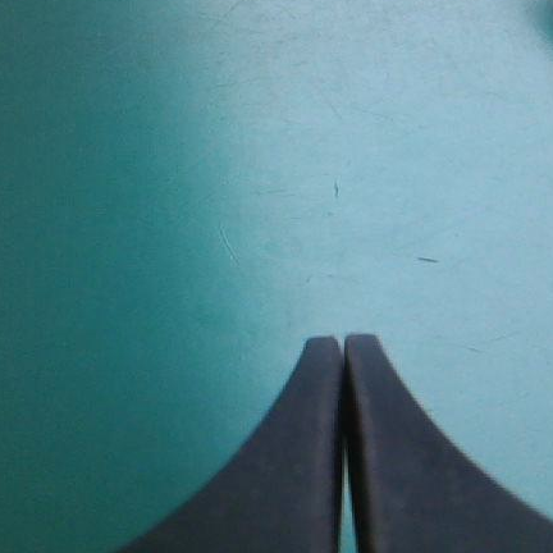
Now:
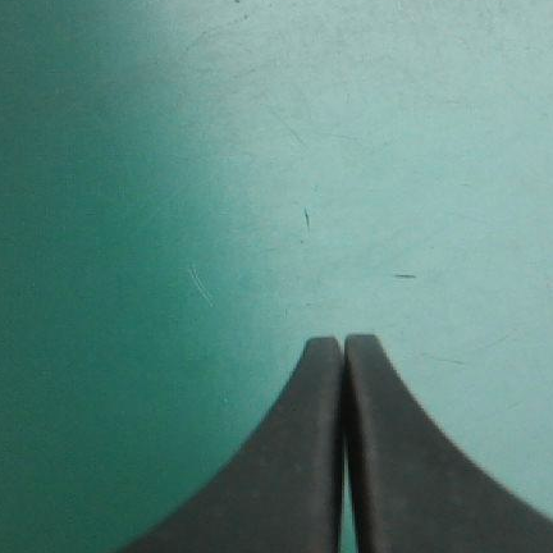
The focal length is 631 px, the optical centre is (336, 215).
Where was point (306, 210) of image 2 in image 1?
[337, 183]
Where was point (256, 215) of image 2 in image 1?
[287, 182]
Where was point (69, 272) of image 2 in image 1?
[97, 216]
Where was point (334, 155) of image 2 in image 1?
[369, 132]
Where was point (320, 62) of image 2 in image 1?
[364, 37]
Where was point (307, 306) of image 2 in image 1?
[330, 278]
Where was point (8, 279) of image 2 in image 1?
[35, 216]
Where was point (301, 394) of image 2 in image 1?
on the gripper
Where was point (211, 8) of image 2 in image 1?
out of view
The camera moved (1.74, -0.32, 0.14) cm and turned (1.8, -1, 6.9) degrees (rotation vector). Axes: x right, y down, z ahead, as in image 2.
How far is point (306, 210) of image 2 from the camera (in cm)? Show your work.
In image 1: (337, 183)
Lens distortion: small
Without the rotation = (337, 183) rotated by (-1.8, 1, -6.9) degrees = (345, 202)
Parallax in x = 345 - 306 = 39 px
Pixels from centre = 345 - 336 = 9 px
Depth = (focal length * move right - pixels from centre * move ahead) / parallax = (631 * 1.74 - 9 * 0.14) / 39 = (1097.94 - 1.26) / 39 = 1096.68 / 39 = 28.1 cm
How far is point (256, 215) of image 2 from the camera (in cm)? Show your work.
In image 1: (287, 182)
Lens distortion: small
Without the rotation = (287, 182) rotated by (-1.8, 1, -6.9) degrees = (296, 207)
Parallax in x = 296 - 256 = 40 px
Pixels from centre = 296 - 336 = -40 px
Depth = (focal length * move right - pixels from centre * move ahead) / parallax = (631 * 1.74 - (-40) * 0.14) / 40 = (1097.94 - (-5.6)) / 40 = 1103.54 / 40 = 27.6 cm
